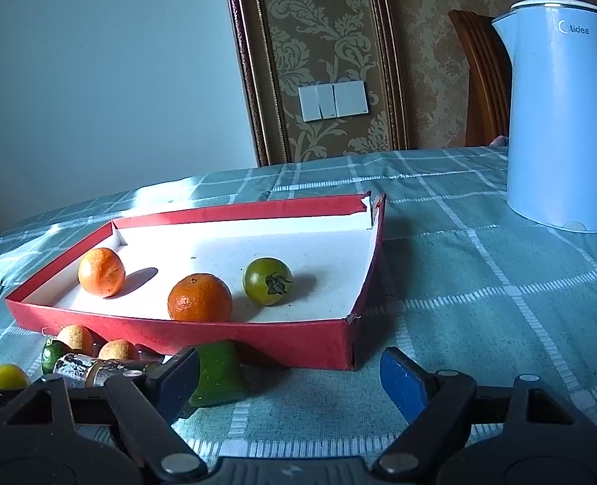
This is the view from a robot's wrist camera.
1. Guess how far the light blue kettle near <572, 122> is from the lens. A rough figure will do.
27 centimetres
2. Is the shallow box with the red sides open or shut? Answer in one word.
Open
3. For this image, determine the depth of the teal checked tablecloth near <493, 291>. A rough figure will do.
24 centimetres
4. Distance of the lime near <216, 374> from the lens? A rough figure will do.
17 centimetres
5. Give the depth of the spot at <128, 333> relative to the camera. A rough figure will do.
22 centimetres
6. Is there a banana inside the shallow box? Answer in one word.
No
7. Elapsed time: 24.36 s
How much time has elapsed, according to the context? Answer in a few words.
24.36 s
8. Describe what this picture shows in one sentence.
A gripper reaches over a table with a teal checked cloth, where two orange fruits and a round green one sit in a shallow red-edged box, with more items in front of it and a pale kettle to the right.
